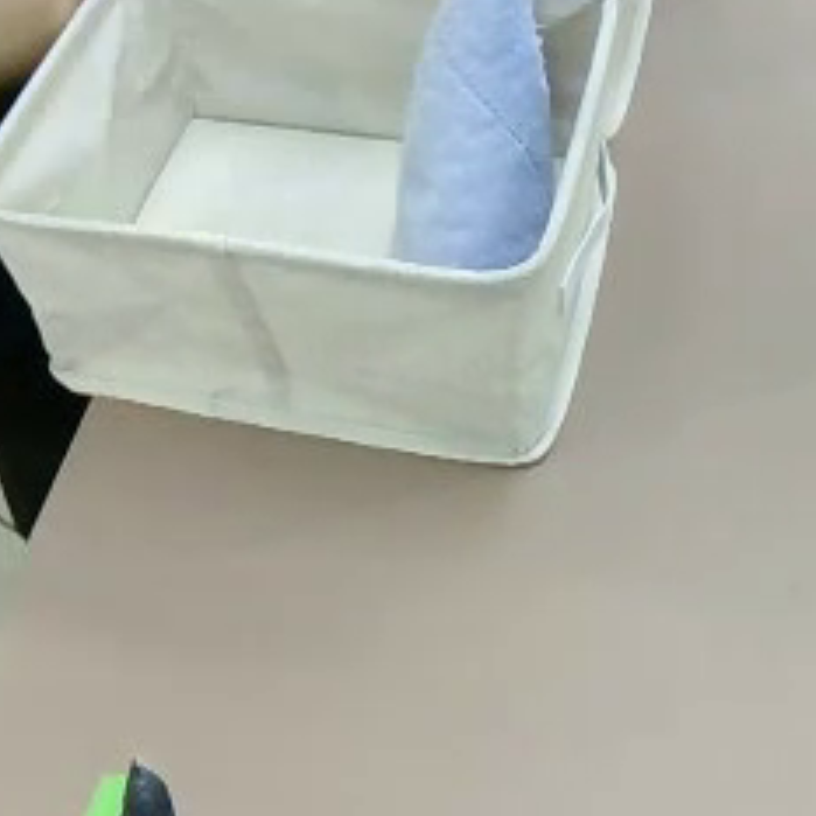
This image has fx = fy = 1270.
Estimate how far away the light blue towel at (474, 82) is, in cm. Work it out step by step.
True size ~ 6.4 cm
Edge pixels: (414, 77), (546, 90)
Apparent size = sqrt((546 - 414)**2 + (90 - 77)**2) = 133 px
Distance = focal length * true size / apparent size = 1270 * 6.4 / 133 = 61.1 cm
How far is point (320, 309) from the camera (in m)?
0.557
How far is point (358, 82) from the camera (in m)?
0.728
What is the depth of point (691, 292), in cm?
67.4
